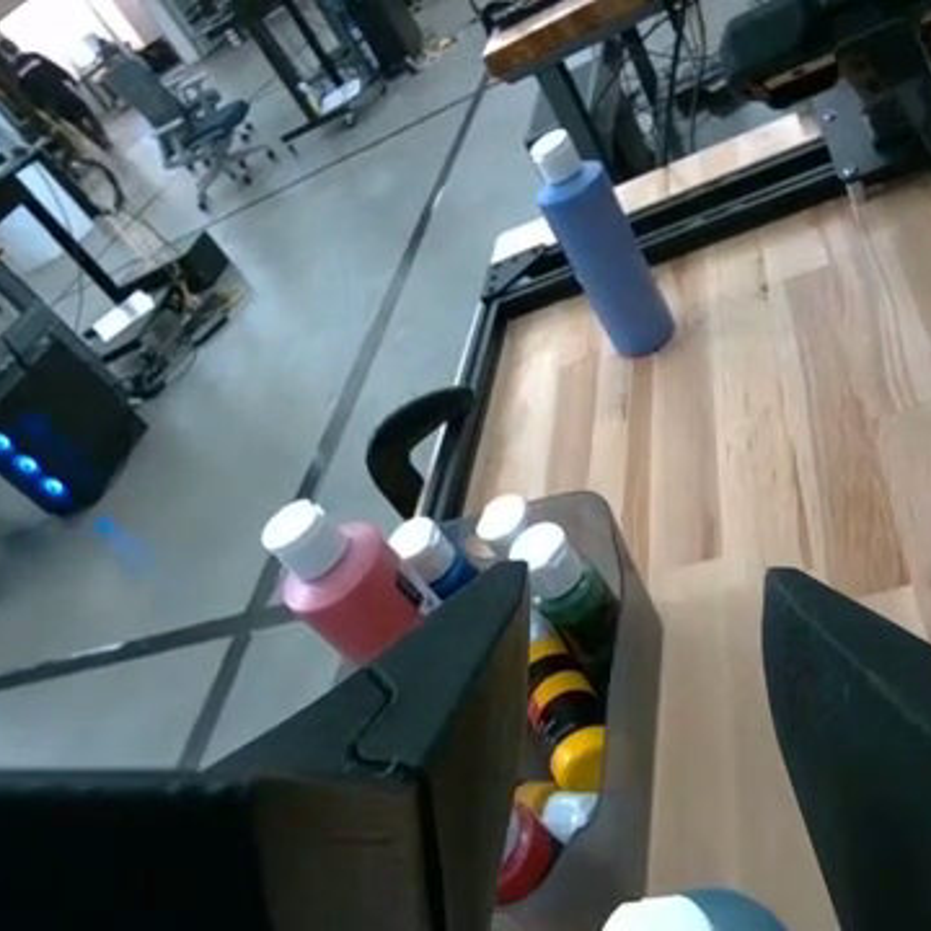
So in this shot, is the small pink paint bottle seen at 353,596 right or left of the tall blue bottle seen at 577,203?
left
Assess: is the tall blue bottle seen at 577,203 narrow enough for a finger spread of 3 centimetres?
No
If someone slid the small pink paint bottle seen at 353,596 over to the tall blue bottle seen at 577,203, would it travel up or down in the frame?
up
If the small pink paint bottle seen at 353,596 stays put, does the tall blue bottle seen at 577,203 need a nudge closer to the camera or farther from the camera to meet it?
closer
